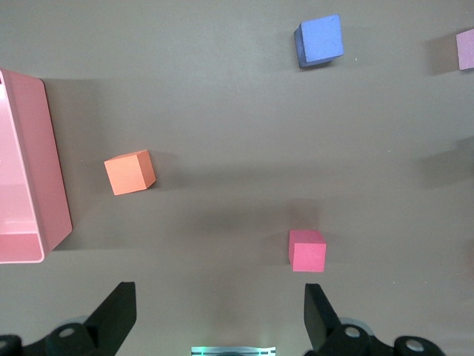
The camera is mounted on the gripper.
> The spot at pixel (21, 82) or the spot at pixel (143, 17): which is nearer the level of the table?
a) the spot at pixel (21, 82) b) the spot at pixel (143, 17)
b
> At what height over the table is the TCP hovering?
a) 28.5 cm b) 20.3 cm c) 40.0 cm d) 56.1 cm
c
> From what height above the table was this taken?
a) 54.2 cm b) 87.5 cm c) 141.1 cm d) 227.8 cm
a
